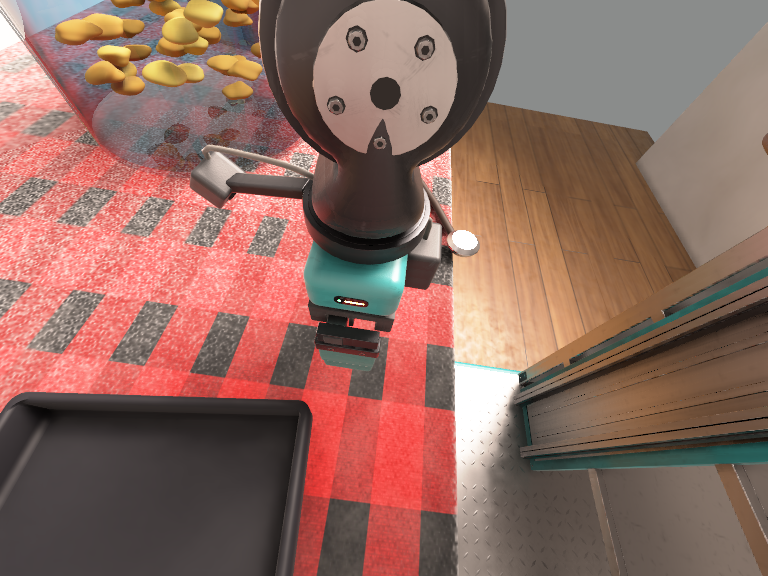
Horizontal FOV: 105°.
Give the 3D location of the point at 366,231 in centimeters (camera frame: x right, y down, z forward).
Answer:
(-0.8, -2.5, 13.2)

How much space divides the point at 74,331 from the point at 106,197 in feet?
0.72

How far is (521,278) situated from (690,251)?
104.8 centimetres

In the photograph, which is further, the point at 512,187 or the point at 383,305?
the point at 512,187

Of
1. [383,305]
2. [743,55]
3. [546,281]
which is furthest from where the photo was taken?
[743,55]

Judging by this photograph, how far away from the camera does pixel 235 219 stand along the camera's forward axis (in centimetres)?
43.9

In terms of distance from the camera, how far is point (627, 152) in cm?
212.5

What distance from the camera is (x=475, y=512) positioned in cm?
76.1

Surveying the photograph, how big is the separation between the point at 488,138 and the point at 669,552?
6.891 feet

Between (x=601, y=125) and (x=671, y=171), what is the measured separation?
0.77 meters

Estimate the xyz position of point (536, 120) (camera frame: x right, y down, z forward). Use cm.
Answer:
(114.3, -125.5, 222.4)

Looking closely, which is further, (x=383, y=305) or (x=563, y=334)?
(x=563, y=334)

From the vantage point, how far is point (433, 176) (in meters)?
0.55

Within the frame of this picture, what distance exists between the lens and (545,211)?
1.66 m

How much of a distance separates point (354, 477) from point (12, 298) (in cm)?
43.4

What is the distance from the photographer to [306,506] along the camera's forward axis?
269mm

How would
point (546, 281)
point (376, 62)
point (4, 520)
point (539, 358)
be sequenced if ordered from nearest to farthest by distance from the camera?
point (376, 62)
point (4, 520)
point (539, 358)
point (546, 281)

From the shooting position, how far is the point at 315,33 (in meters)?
0.07

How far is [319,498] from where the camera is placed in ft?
0.90

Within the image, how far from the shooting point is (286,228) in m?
0.44

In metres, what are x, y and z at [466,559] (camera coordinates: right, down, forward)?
(0.197, 0.649, 0.710)

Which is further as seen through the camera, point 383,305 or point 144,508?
point 144,508

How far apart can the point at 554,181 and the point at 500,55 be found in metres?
2.11
